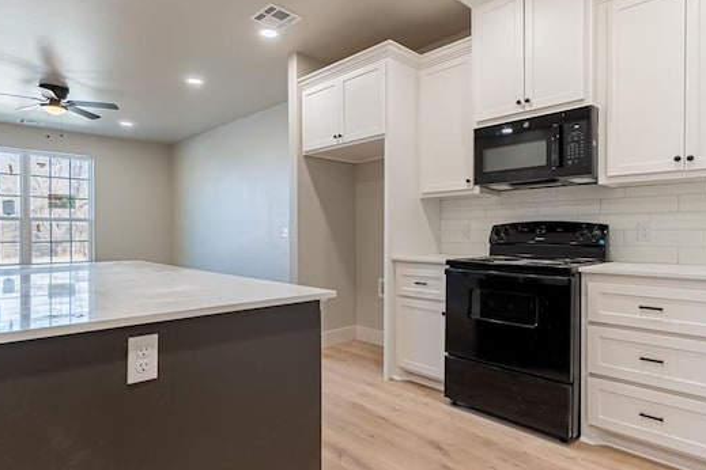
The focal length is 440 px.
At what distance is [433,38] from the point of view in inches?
141

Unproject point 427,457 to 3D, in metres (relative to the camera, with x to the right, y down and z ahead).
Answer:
(0.35, 1.05, 2.09)

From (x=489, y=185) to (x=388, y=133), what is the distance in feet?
2.65

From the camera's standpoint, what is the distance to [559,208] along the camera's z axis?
2.81 metres

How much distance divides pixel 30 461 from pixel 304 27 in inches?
126

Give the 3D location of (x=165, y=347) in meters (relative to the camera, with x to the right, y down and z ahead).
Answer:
(-0.51, 0.31, 1.21)

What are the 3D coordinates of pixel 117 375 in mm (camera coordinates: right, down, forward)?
(-603, 361, 1130)

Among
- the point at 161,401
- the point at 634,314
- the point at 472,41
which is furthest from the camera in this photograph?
the point at 472,41

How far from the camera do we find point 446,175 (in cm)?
312

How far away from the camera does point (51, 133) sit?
21.6ft

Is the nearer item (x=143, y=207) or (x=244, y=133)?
(x=244, y=133)

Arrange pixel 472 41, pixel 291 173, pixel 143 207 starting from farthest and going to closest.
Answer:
1. pixel 143 207
2. pixel 291 173
3. pixel 472 41

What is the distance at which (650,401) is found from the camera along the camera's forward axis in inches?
79.4

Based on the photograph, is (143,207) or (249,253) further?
(143,207)

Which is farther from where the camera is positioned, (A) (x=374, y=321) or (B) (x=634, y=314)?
(A) (x=374, y=321)

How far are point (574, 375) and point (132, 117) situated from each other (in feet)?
19.6

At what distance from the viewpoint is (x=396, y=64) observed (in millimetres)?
3163

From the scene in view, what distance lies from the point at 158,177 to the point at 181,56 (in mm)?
4095

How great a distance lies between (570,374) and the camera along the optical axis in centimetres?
218

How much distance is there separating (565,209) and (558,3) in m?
1.19

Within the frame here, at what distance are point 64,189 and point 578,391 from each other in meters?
7.30

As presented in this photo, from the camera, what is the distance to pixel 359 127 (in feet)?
10.9

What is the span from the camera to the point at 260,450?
1.39 metres
